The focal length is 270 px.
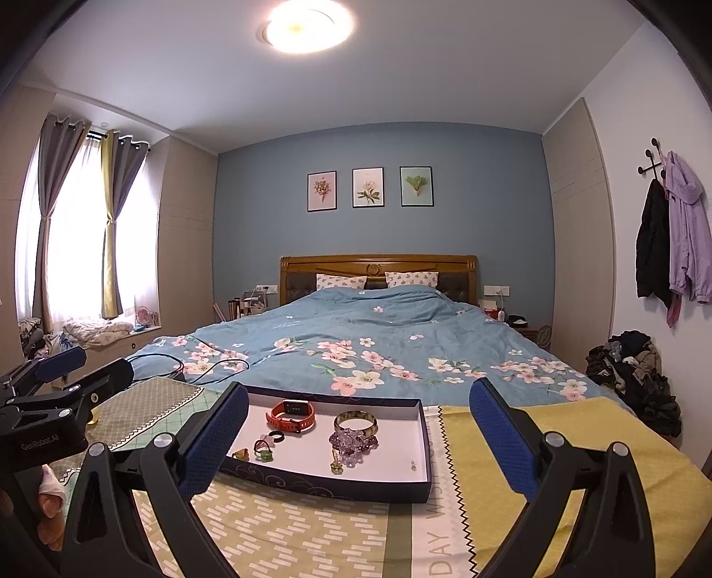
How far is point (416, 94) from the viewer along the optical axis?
1.754 meters

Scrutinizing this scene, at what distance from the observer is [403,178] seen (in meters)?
2.325

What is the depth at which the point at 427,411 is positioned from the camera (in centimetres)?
40.1

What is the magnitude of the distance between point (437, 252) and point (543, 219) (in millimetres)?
1166

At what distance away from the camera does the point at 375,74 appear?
1.502 metres

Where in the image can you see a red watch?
(291, 415)

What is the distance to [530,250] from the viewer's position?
217.4cm

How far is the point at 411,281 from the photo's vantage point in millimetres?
2181

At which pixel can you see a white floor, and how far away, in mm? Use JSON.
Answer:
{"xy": [418, 444], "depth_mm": 323}

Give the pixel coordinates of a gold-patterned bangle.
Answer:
[356, 422]

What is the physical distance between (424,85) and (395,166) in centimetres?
87.3

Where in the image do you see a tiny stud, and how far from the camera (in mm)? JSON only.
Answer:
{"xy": [413, 465], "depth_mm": 281}

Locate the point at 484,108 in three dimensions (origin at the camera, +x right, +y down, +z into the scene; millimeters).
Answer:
(1159, -1816, 1793)

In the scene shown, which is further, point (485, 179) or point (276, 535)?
point (485, 179)

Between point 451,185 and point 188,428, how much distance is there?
2.644 m

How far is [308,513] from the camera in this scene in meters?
0.206

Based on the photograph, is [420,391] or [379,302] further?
[379,302]

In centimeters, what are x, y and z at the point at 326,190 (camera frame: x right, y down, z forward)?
(-29.7, -113.8, 247.7)

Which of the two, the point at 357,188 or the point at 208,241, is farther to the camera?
the point at 208,241

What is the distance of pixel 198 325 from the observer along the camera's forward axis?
8.536ft

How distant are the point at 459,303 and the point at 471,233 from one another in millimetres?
750
